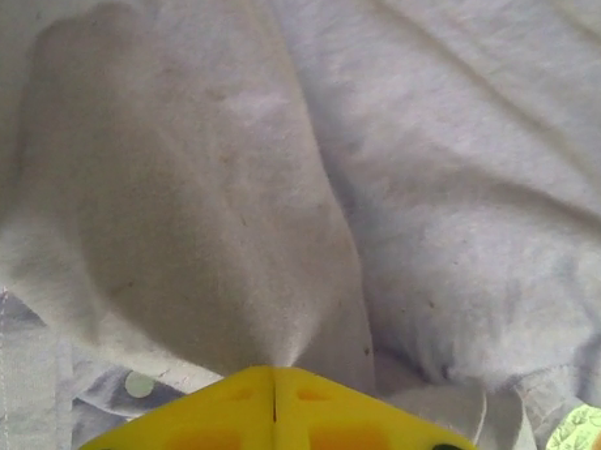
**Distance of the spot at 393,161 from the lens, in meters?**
0.216

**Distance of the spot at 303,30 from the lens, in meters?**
0.186

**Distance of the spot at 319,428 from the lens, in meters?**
0.072

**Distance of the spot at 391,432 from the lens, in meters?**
0.070

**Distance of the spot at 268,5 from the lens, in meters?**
0.173

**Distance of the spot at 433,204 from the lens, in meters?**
0.222

